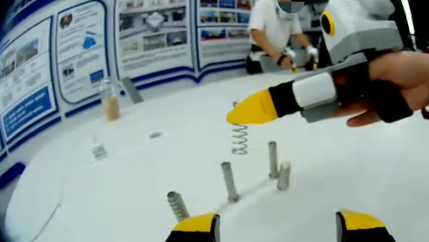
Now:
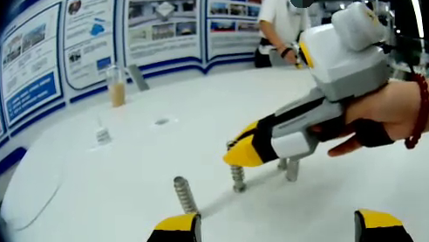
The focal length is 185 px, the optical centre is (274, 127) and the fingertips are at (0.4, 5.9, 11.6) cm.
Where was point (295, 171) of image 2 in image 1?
[286, 179]
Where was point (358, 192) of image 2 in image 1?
[351, 195]
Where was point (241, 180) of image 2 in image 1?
[234, 191]
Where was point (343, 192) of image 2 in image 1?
[335, 197]
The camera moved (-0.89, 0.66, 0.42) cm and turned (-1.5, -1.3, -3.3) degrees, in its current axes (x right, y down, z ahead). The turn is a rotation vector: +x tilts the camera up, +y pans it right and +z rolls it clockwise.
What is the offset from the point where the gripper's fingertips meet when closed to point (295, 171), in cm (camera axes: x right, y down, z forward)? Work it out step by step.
In image 1: (286, 179)
Lens distortion: small
Without the rotation = (286, 179) rotated by (1.5, 1.3, 3.3) degrees = (287, 175)
Disparity in x = 287 - 295 = -8 px, too small to triangulate
Estimated depth: about 24.7 cm
Right of the camera: about 3.0 cm
Down from the camera: about 6.0 cm
From the fingertips = (right, down, depth) - fingertips = (3.0, 6.0, 24.7) - (0.4, 5.9, 11.6) = (2.6, 0.1, 13.1) cm
Between the fingers? no
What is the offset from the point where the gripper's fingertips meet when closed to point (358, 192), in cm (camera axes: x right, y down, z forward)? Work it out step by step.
In image 1: (351, 195)
Lens distortion: too large to triangulate
Estimated depth: about 21.7 cm
Right of the camera: about 11.3 cm
Down from the camera: about 8.6 cm
From the fingertips = (right, down, depth) - fingertips = (11.3, 8.6, 21.7) - (0.4, 5.9, 11.6) = (10.9, 2.7, 10.1) cm
Between the fingers? no
